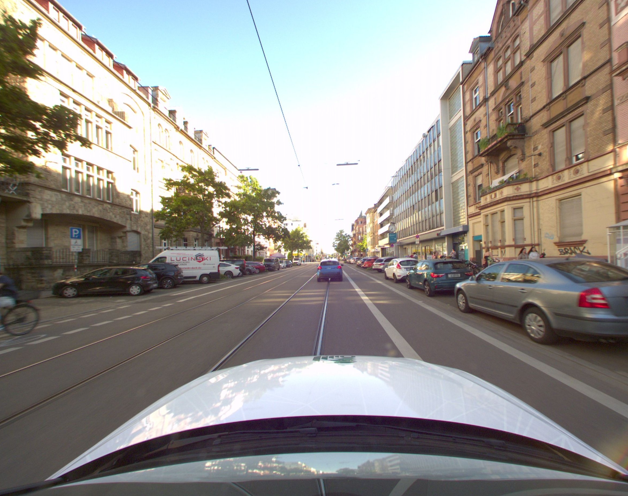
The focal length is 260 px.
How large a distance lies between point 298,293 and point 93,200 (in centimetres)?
1699

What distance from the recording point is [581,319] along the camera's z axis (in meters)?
3.55

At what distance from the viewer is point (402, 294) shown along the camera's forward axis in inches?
410

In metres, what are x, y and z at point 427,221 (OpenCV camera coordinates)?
(14.85, -3.41, 33.02)

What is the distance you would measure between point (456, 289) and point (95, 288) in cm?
1559

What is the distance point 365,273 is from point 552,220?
550 inches

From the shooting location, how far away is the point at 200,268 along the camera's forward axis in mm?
18829

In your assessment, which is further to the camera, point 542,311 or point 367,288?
point 367,288

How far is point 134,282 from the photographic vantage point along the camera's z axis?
13.7 meters

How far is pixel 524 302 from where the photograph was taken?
186 inches

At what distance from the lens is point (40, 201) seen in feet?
51.5

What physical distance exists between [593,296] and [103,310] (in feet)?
42.5

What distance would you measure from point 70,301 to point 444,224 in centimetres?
2989

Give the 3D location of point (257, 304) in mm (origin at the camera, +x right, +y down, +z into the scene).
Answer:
(-1904, 1894, 8985)

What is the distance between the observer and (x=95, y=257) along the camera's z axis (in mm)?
20565

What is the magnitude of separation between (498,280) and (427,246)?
32015 mm

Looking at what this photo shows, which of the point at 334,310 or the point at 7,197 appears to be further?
the point at 7,197

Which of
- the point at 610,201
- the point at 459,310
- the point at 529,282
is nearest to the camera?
the point at 529,282

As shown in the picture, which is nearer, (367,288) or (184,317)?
(184,317)

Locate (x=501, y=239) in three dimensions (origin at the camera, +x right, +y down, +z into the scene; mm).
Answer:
(12498, -532, 16574)

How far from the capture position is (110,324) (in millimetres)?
6924

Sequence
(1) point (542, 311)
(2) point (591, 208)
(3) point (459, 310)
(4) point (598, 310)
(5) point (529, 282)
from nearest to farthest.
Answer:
(4) point (598, 310), (1) point (542, 311), (5) point (529, 282), (3) point (459, 310), (2) point (591, 208)

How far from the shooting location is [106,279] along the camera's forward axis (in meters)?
13.2
